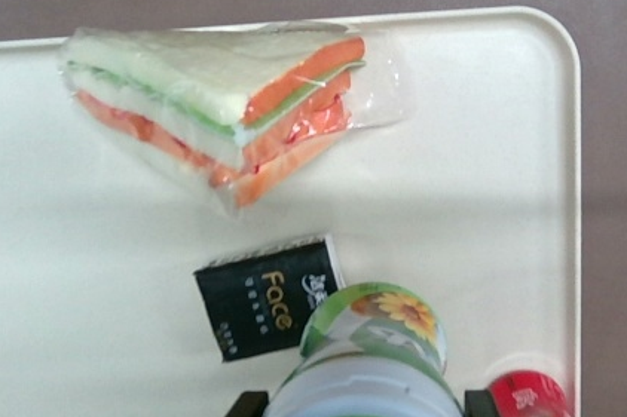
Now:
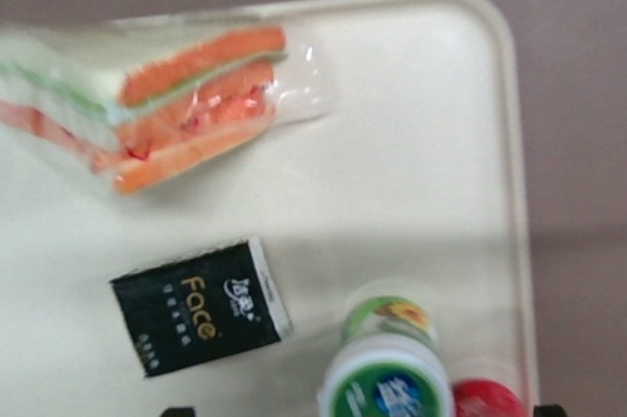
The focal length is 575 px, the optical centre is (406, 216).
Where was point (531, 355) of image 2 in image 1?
[576, 350]
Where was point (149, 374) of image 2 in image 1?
[227, 359]
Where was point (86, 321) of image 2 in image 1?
[164, 305]
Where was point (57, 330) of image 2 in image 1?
[136, 313]
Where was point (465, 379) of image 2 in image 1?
[517, 370]
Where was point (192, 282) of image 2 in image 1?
[272, 277]
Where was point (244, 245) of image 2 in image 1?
[321, 244]
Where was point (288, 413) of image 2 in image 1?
hidden
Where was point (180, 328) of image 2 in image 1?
[259, 319]
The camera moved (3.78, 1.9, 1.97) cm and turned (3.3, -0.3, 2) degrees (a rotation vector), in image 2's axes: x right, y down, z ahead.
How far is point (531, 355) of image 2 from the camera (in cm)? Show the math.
Match in image 1: (576, 350)
Lens distortion: small
Corrected for the turn = (576, 350) rotated by (-3.3, 0.3, -2) degrees = (587, 379)
Disparity in x = 587 - 531 = 56 px
Pixels from centre = 587 - 406 = 181 px
Depth = (focal length · move right - pixels from centre · move ahead) / disparity = (575 · 3.78 - 181 · 1.97) / 56 = (2173.5 - 356.57) / 56 = 1816.93 / 56 = 32.4 cm
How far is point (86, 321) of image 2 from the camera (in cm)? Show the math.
Match in image 1: (164, 305)
Lens distortion: small
Corrected for the turn = (164, 305) rotated by (-3.3, 0.3, -2) degrees = (169, 347)
Disparity in x = 169 - 86 = 83 px
Pixels from centre = 169 - 406 = -237 px
Depth = (focal length · move right - pixels from centre · move ahead) / disparity = (575 · 3.78 - (-237) · 1.97) / 83 = (2173.5 - (-466.89)) / 83 = 2640.39 / 83 = 31.8 cm
